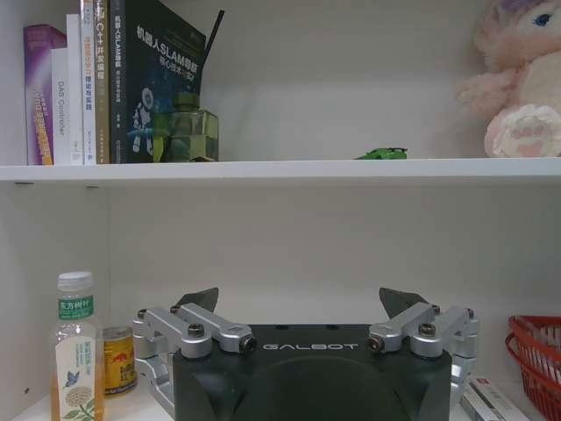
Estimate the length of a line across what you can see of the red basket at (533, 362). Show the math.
Actual span: about 12.9 cm
Edge pixels: (533, 317), (533, 403)
Span in pixels = 403 - 317 = 86 px
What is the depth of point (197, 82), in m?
0.615
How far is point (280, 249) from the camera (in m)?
0.621
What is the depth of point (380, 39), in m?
0.577
